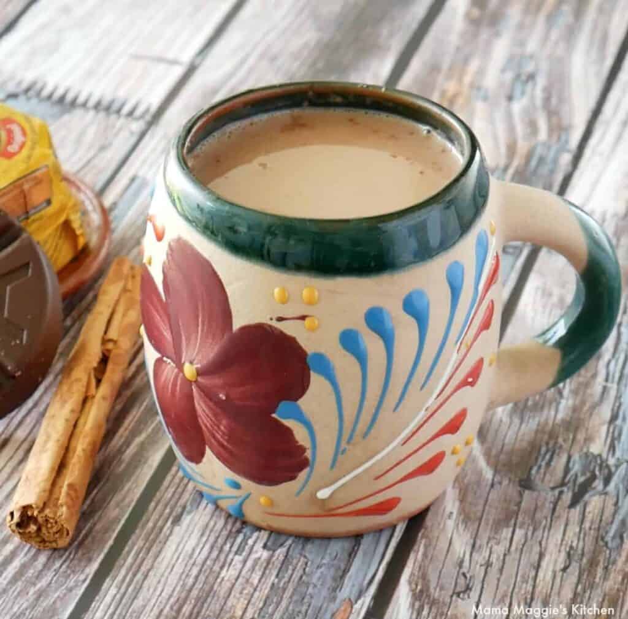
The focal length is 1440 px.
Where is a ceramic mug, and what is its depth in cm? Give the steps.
Location: (352, 327)
Endpoints: (153, 387), (612, 248)
Size in pixels = sqrt((612 - 153)**2 + (387 - 248)**2) = 480 px
Actual size ~ 11.1 cm
Depth = focal length * actual size / size in pixels = 1440 * 11.1 / 480 = 33.3 cm
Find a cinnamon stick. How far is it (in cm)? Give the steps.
Location: (77, 416)
Endpoints: (32, 544), (130, 263)
Size in pixels = sqrt((130 - 32)**2 + (544 - 263)**2) = 298 px
Actual size ~ 8.1 cm
Depth = focal length * actual size / size in pixels = 1440 * 8.1 / 298 = 39.1 cm
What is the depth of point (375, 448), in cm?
33.8
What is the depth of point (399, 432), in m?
0.336
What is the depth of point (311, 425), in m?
0.331
